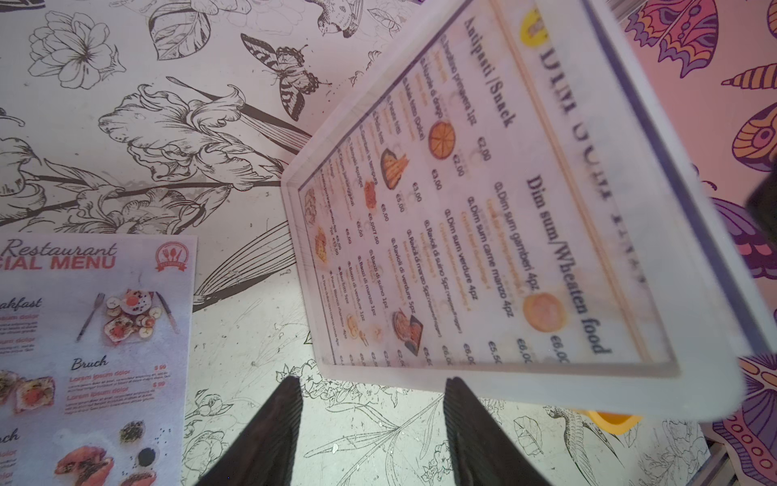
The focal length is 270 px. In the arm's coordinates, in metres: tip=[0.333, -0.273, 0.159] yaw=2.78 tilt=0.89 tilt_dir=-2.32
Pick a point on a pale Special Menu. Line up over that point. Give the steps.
Pale Special Menu: pixel (476, 262)
Going straight down, the gripper lands at: (297, 362)
Gap right in the image ≈ 0.043 m
Gap up in the image ≈ 0.045 m
Image right, in the arm's axes = (cos(yaw), sin(yaw)) = (cos(2.78), sin(2.78)) = (-0.935, 0.354)
Image up, in the arm's axes = (-sin(yaw), cos(yaw)) = (-0.354, -0.935)
Move = gap right × image right + gap up × image up = 0.043 × (-0.935, 0.354) + 0.045 × (-0.354, -0.935) = (-0.056, -0.027) m
Goal = tip + move = (0.333, -0.273) + (-0.056, -0.027) = (0.277, -0.300) m
Length of the move = √((-0.056)² + (-0.027)²) = 0.062 m
Already lined up (within 0.02 m)? 0.062 ≥ 0.02, so no
